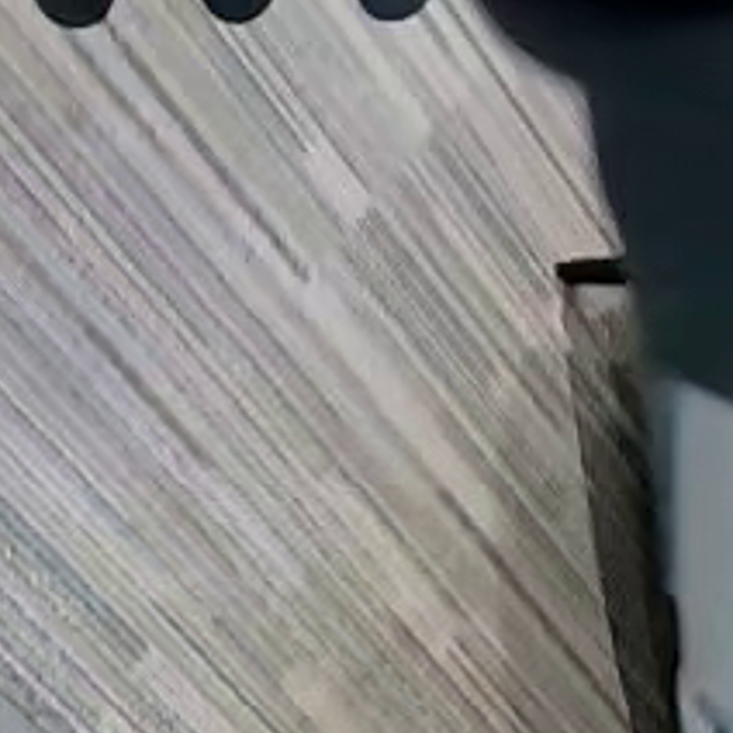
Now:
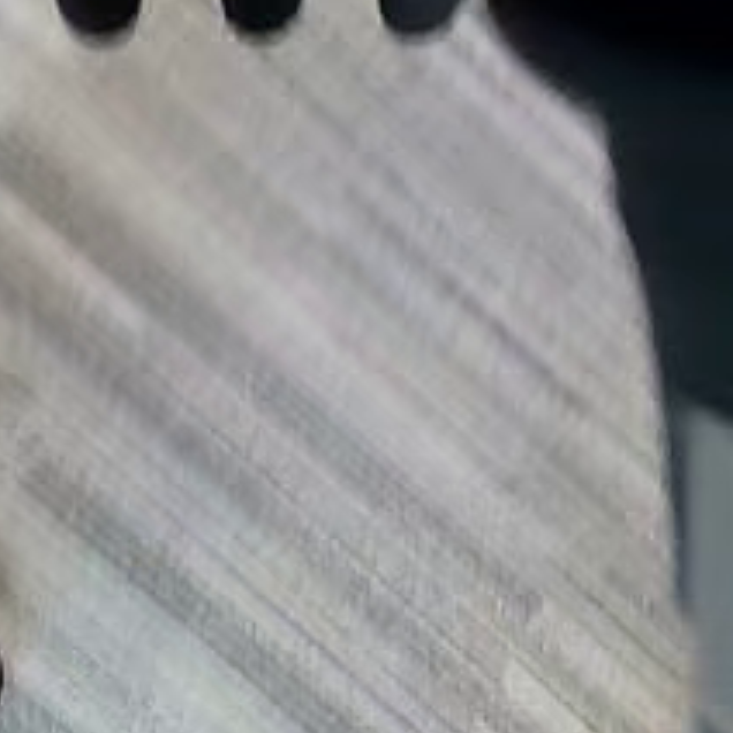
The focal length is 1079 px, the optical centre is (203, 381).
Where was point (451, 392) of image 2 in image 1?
[77, 436]
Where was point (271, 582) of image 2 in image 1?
out of view
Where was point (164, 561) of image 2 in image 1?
out of view
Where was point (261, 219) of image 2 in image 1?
out of view
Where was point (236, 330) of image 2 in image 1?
out of view
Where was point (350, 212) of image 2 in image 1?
out of view
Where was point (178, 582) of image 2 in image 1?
out of view
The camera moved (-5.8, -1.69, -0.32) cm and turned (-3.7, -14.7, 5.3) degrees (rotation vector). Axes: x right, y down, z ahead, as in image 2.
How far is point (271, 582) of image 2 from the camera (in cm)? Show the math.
In image 1: out of view, so can't triangulate
Depth ≈ 63.0 cm
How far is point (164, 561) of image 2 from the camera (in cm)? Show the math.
In image 1: out of view, so can't triangulate
Depth ≈ 61.7 cm
